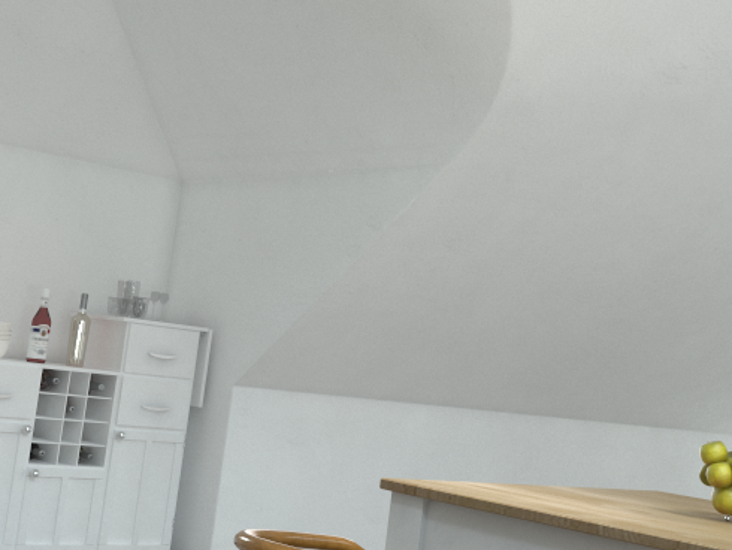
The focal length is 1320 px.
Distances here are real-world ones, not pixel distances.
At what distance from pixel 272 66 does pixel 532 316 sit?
5.89ft

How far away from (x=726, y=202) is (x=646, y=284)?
65cm

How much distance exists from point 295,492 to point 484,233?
63.8 inches

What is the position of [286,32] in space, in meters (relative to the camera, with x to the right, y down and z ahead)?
(-0.31, -0.96, 5.28)

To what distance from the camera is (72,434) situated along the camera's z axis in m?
5.96

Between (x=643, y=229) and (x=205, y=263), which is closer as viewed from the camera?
(x=643, y=229)

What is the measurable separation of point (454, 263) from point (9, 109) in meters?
2.10

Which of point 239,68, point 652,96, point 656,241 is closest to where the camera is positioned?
point 652,96

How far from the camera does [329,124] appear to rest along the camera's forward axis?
5579 mm

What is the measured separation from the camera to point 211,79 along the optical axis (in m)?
5.84

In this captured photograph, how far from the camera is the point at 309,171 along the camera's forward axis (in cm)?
586

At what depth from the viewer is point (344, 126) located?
5.53m

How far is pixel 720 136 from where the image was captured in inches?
216

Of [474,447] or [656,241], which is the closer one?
[656,241]

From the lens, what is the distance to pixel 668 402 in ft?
25.2

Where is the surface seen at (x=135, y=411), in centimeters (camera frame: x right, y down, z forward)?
(-102, 61, 603)

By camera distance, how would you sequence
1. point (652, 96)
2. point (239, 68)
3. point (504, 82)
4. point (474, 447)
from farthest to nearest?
point (474, 447) → point (239, 68) → point (652, 96) → point (504, 82)

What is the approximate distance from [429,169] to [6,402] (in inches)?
79.5

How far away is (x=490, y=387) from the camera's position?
6.86 metres

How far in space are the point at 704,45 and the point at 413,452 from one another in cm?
275

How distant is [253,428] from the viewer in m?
6.17

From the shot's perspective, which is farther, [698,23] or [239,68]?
[239,68]

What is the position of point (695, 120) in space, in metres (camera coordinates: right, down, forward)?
(1.36, -0.64, 5.35)
